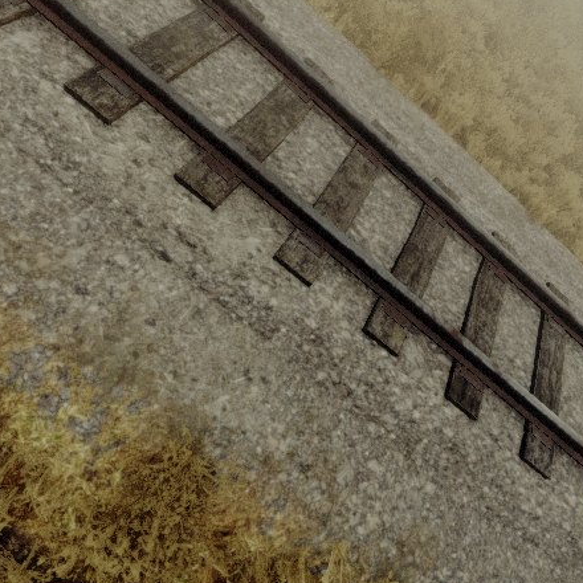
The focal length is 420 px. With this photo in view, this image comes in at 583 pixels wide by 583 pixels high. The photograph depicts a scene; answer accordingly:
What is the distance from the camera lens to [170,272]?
10.6 feet

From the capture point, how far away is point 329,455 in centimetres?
318

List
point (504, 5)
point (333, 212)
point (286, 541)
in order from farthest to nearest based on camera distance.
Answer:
point (504, 5) > point (333, 212) > point (286, 541)

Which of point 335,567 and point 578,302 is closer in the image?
point 335,567

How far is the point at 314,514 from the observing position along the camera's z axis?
2.98 metres

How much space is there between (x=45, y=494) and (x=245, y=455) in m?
1.26

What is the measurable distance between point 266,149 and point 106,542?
3.31 meters

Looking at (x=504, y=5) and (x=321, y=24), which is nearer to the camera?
(x=321, y=24)

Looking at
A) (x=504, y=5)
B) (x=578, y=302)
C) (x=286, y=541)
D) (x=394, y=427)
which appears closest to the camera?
(x=286, y=541)

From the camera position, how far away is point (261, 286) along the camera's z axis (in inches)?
134

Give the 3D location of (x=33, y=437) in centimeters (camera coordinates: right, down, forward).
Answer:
(-167, 96, 269)

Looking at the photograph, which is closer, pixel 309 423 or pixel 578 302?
pixel 309 423

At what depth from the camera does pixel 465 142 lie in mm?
7125

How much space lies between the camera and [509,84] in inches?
355

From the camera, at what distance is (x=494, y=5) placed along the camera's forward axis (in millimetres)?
9589

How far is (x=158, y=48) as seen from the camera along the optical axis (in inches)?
152

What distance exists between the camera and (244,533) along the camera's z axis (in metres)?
2.91

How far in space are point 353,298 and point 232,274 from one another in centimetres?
111

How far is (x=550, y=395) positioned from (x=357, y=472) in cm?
256

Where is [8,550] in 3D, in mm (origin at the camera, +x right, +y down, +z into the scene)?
(-1759, 1616, 2527)

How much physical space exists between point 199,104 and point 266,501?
3356mm

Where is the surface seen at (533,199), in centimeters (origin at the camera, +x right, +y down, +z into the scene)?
(388, -145, 692)

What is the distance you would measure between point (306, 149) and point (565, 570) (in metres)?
4.73
